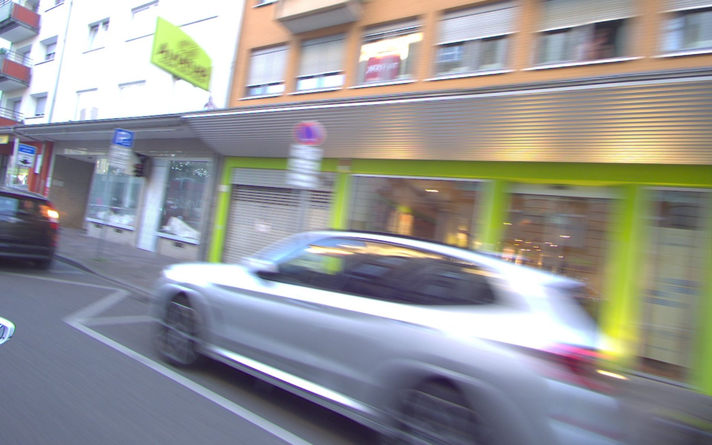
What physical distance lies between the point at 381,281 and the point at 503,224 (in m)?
4.80

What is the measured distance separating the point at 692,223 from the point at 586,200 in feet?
5.74

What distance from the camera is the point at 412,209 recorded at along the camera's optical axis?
38.2 feet

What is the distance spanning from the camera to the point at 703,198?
623 cm

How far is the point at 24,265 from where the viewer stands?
8108mm

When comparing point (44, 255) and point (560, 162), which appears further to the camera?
point (44, 255)

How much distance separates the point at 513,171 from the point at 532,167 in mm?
333

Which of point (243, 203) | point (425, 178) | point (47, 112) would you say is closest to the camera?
point (425, 178)

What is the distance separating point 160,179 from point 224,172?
11.1 feet

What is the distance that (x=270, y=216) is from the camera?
10171 mm

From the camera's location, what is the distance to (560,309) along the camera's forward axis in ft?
7.70

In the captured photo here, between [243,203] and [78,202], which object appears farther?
[78,202]

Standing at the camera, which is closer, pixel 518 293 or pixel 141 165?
pixel 518 293

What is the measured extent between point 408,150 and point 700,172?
15.4 feet

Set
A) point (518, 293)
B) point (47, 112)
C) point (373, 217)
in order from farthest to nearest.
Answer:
point (47, 112) → point (373, 217) → point (518, 293)

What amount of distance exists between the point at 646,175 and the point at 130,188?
60.1 feet

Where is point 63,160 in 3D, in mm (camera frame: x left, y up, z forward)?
(13803, 3256, 17204)

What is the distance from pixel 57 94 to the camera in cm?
1743

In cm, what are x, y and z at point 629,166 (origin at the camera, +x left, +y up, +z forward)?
(-448, 105, 602)

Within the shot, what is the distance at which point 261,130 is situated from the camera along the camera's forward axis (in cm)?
885

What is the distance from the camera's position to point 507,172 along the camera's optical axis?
6943mm

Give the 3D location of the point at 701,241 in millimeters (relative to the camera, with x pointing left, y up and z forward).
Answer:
(-5659, -150, 6019)

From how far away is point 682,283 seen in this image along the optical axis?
221 inches
